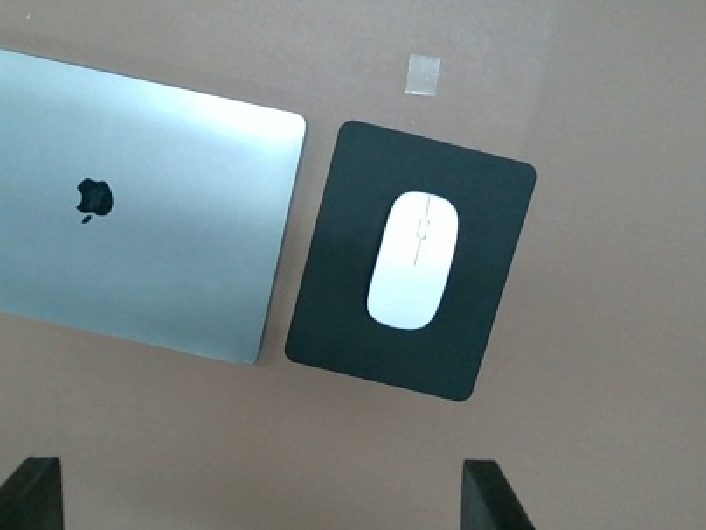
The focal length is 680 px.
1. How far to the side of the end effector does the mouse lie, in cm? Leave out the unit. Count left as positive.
-10.5
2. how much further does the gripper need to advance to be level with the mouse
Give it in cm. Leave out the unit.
38.7
